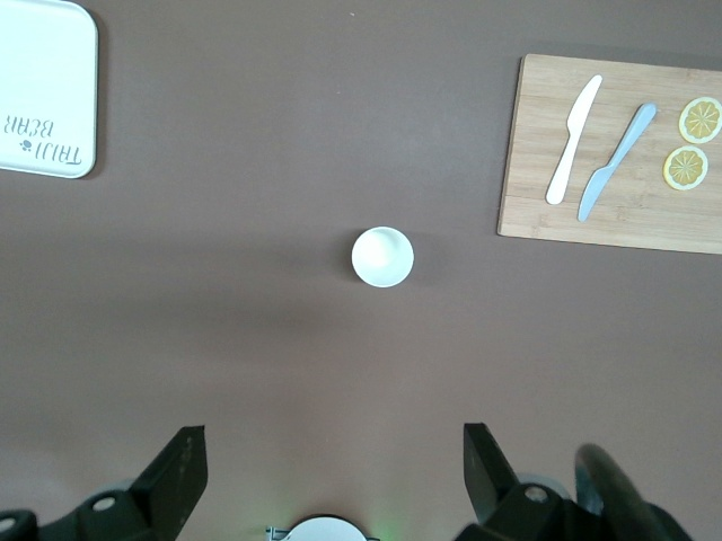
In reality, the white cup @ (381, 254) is 0.079 m wide.
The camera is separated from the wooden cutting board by 0.605 m.
